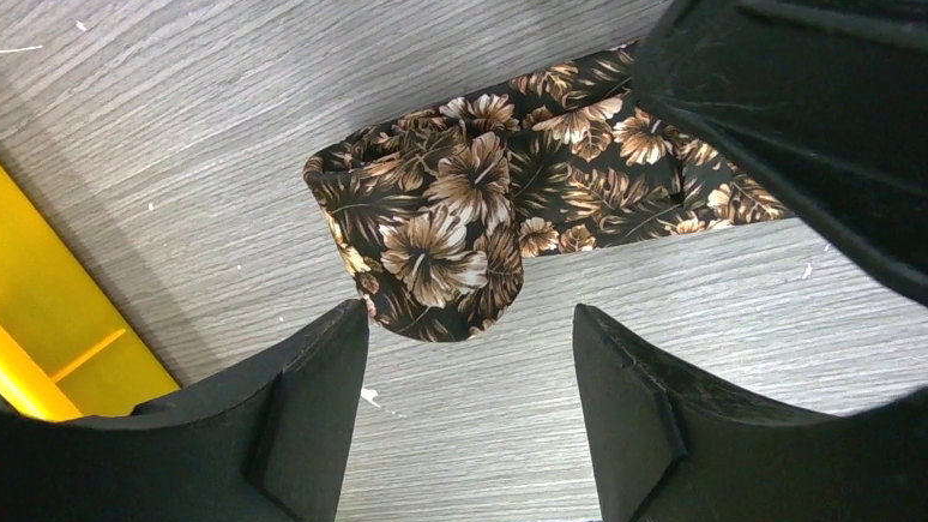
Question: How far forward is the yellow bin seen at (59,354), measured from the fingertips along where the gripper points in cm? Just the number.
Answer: 2.5

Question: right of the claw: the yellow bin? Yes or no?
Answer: no

